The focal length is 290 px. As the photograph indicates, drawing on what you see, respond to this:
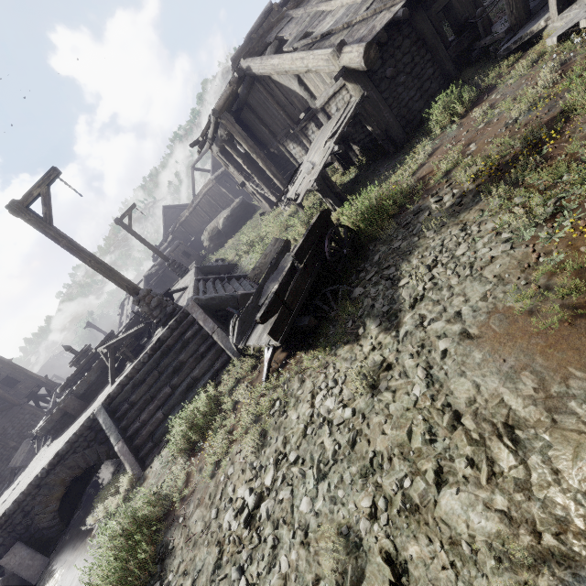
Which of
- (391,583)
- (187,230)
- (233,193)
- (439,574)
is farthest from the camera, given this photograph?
(187,230)

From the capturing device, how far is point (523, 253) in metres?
3.30

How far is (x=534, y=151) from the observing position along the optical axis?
14.1ft

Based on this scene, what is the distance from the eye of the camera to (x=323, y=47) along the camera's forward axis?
891 centimetres

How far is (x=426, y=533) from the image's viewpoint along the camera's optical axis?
228 cm

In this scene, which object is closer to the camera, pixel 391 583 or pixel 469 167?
pixel 391 583

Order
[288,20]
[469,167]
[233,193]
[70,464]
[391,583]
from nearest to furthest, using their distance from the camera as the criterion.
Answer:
[391,583] → [469,167] → [70,464] → [288,20] → [233,193]

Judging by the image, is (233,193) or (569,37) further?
(233,193)

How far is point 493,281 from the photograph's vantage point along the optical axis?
334 centimetres

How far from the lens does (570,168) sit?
354cm

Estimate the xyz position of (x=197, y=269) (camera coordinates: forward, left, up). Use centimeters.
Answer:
(1520, 496, 121)

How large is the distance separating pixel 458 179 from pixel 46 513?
1292 centimetres

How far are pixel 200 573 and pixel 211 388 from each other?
353 centimetres

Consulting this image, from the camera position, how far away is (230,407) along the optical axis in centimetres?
586

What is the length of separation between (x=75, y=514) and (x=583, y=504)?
38.8 feet

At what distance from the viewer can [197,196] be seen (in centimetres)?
3600

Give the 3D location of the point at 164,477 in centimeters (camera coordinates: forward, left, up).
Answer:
(605, 265, -381)

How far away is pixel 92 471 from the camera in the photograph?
9.64 metres

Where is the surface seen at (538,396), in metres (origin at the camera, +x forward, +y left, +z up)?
(2.32, -1.95, -0.82)

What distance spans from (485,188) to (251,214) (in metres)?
24.9

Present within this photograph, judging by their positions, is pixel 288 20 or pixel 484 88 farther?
pixel 288 20

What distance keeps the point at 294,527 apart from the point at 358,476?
926 mm

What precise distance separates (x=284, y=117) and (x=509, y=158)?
1042 cm
